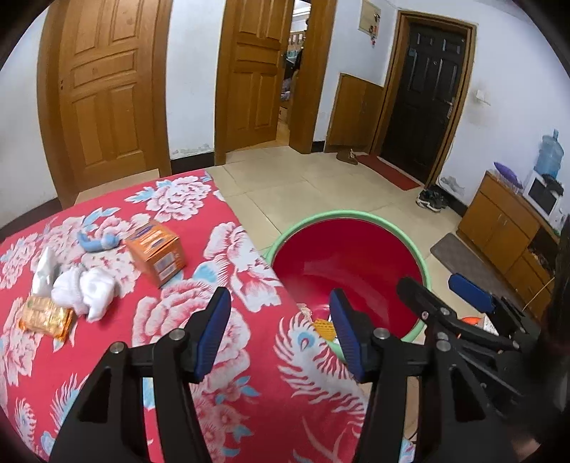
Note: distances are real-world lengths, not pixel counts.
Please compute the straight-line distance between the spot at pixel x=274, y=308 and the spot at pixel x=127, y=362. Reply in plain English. 0.155 m
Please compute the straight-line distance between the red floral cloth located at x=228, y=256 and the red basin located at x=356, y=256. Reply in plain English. 0.247 m
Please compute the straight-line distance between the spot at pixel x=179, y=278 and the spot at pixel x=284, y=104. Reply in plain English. 3.083 m
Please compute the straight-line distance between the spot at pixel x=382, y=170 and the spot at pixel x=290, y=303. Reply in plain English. 2.260 m
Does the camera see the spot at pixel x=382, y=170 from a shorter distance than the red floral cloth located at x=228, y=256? no
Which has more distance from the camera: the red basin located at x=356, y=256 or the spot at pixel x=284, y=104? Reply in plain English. Looks like the spot at pixel x=284, y=104.
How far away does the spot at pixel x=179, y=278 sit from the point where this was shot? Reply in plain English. 0.210 m or so.
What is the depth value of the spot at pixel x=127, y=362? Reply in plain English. 0.055 m from the camera.
